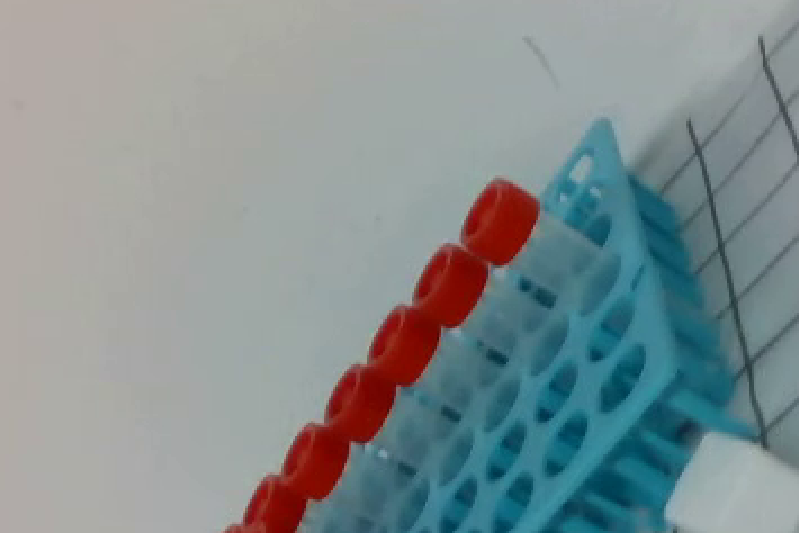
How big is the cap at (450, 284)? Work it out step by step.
Real span ≈ 2.8 cm
Endpoints: (430, 316), (471, 254)
Apparent span = sqrt((471 - 430)^2 + (316 - 254)^2) = 74 px
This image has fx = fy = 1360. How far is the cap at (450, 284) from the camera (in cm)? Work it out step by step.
Distance from the camera = focal length * real span / apparent span = 1360 * 2.8 / 74 = 51.5 cm
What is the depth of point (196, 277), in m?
0.702
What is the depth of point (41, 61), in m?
0.623
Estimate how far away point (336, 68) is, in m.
0.629
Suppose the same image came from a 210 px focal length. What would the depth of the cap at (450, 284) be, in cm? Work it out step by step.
Distance from the camera = focal length * real span / apparent span = 210 * 2.8 / 74 = 7.9 cm
